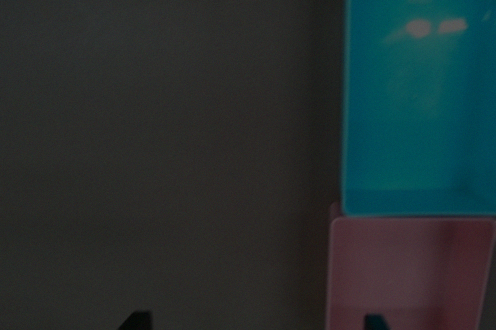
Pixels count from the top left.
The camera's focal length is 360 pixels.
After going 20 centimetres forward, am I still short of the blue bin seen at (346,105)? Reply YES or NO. YES
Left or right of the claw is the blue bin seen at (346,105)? right
